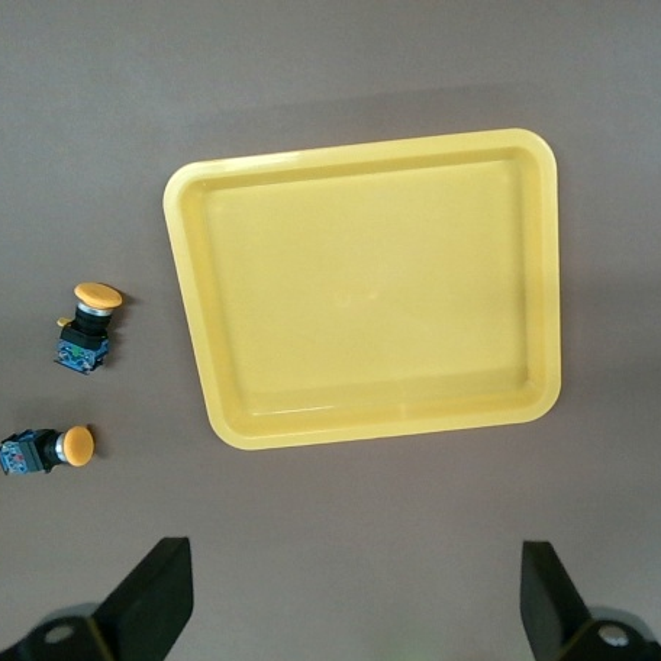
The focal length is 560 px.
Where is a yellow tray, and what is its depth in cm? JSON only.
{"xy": [368, 150], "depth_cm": 46.8}
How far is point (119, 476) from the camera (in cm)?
57.6
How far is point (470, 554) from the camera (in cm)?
61.0
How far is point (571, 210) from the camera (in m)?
0.506
